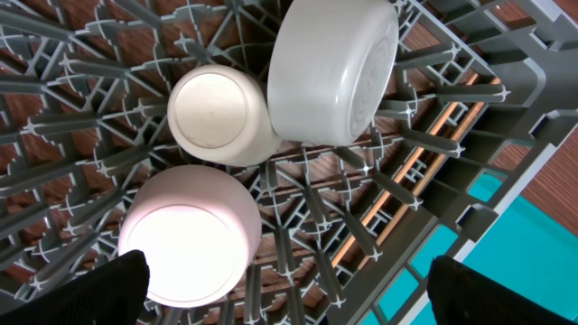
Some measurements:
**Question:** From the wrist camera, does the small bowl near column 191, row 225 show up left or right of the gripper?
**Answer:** Left.

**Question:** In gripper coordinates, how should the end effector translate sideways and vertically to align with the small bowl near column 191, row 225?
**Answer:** 7.1 centimeters left; 6.2 centimeters down.

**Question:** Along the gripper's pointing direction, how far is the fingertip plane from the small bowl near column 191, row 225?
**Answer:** 10.0 centimeters.

